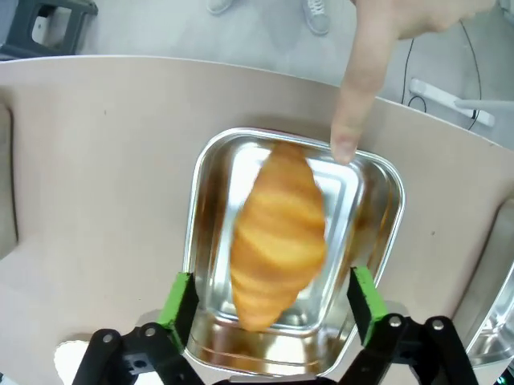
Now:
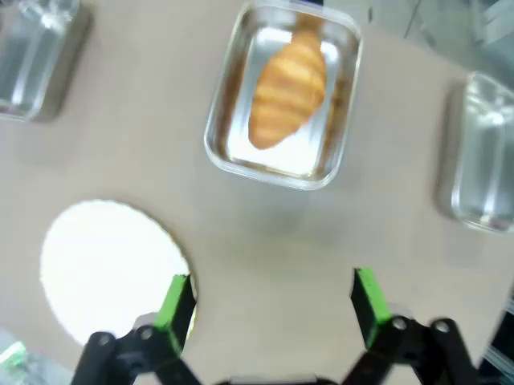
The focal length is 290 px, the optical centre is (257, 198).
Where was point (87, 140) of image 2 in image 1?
[58, 280]
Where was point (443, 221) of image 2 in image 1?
hidden
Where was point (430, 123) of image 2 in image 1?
[465, 252]
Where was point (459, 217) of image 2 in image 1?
hidden
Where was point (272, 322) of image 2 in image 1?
out of view
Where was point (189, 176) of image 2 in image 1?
hidden
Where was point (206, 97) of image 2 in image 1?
[176, 250]
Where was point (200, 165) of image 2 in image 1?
hidden
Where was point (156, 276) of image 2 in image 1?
out of view
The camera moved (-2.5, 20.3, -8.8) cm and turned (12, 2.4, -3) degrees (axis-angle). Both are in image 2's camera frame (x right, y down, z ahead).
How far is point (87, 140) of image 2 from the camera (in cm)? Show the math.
Match in image 1: (58, 280)
Lens distortion: too large to triangulate
Depth ≈ 31.5 cm
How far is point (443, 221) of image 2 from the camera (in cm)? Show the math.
Match in image 1: hidden, so can't triangulate
Depth ≈ 31.4 cm
